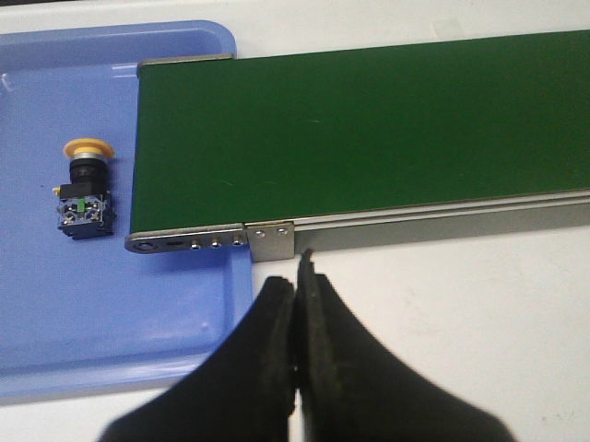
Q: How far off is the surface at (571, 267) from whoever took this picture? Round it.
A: 14in
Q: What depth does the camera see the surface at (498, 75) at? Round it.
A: 14in
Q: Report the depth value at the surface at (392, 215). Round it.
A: 12in
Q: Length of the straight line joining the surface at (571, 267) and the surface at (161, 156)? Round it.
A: 13in
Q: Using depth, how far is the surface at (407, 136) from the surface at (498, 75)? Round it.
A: 4in
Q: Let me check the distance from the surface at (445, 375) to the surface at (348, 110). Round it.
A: 8in
